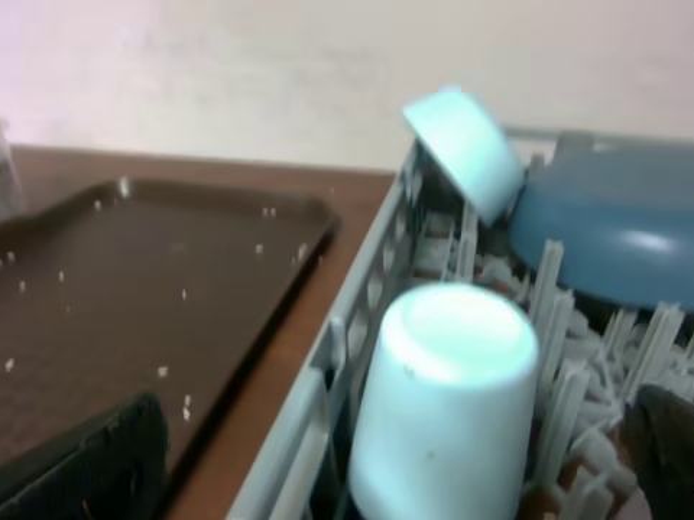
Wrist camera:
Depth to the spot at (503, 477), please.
~6.5 in
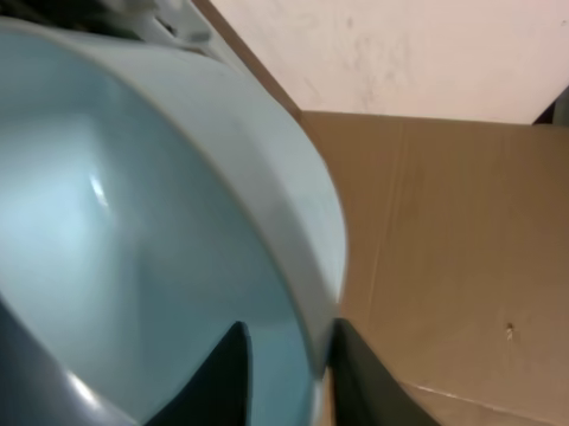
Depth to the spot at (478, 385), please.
~21.4 in
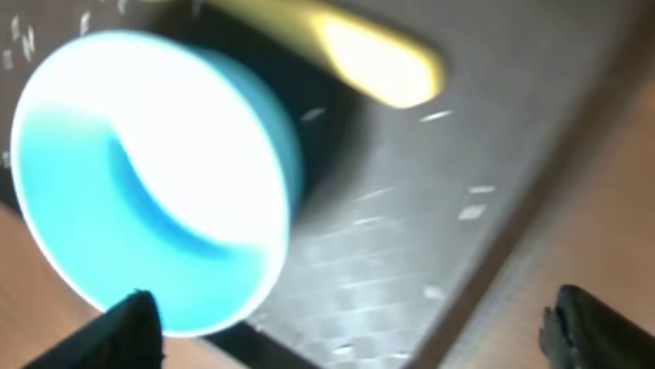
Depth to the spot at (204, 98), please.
~9.1 in
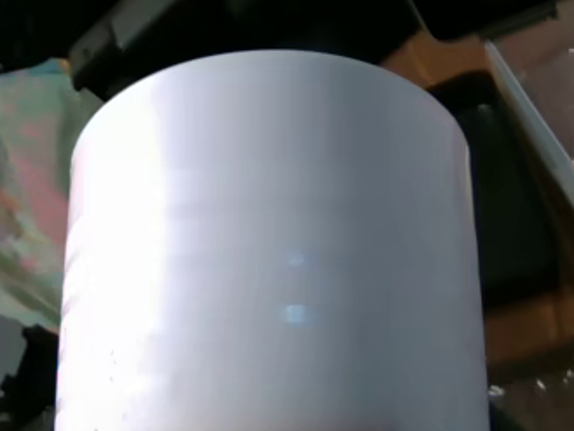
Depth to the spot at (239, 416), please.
~2.5 in
